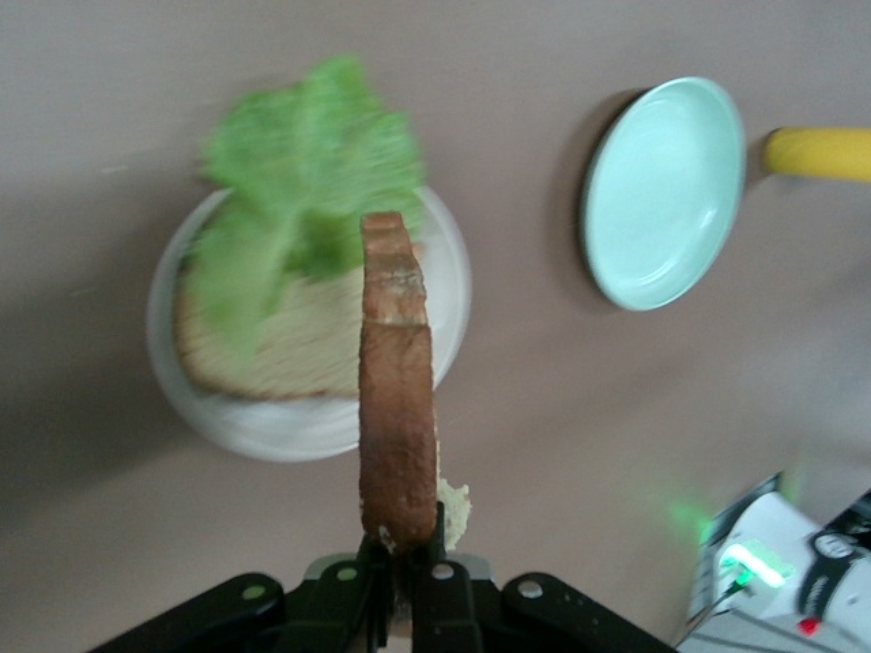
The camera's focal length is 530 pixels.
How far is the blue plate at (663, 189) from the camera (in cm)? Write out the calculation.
Physical span ≈ 19.9 cm
Edges: (619, 305), (706, 79)
Span in the image = √((706 − 619)² + (305 − 79)²) = 242 px
Distance = focal length × physical span ÷ span in the image = 530 × 19.9 ÷ 242 = 43.6 cm
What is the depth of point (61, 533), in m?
0.313
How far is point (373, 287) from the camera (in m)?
0.147
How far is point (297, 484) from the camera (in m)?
0.388
